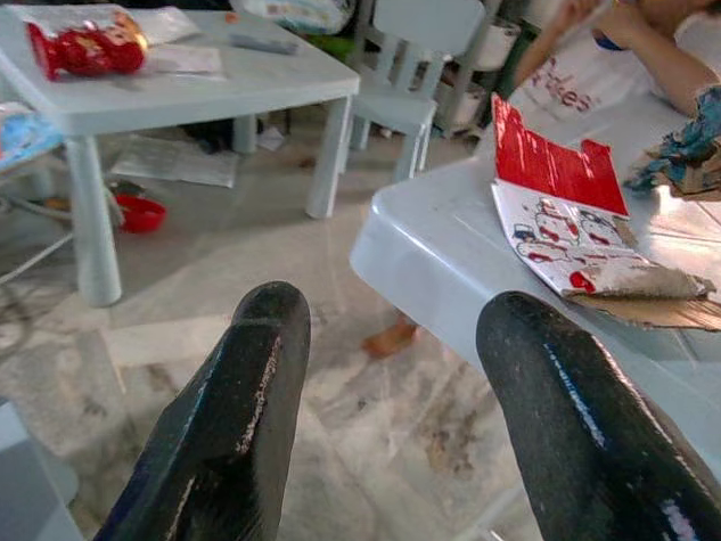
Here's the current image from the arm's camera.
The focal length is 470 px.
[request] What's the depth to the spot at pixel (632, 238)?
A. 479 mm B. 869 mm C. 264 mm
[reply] C
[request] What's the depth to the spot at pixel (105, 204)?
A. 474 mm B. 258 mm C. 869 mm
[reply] C
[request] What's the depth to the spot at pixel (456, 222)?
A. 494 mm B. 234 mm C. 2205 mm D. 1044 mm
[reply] B
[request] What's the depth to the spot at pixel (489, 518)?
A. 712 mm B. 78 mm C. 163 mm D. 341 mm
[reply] A
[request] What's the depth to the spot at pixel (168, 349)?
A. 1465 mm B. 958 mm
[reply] B
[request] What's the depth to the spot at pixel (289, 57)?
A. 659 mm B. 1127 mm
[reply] B
